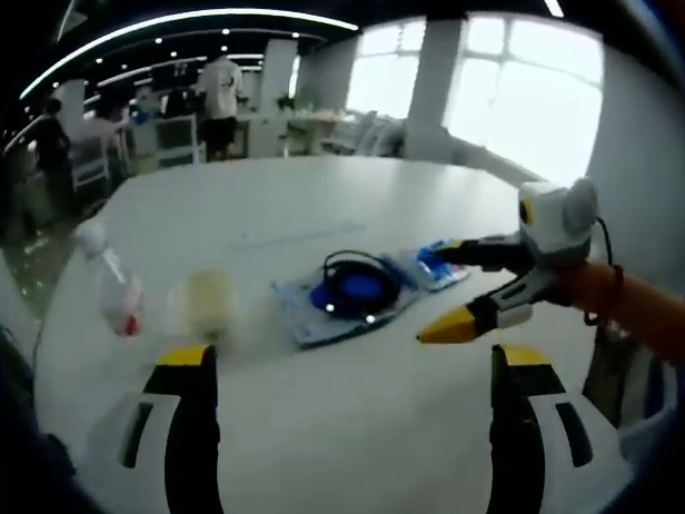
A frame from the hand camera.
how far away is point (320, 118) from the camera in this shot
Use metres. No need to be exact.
2.81 metres
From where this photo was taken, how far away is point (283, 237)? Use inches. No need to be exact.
18 inches
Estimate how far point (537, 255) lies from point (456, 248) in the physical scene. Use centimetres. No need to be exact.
11 centimetres
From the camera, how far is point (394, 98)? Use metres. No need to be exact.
2.87 metres
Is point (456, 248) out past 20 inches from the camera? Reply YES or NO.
NO
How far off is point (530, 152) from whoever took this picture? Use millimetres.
1549 millimetres
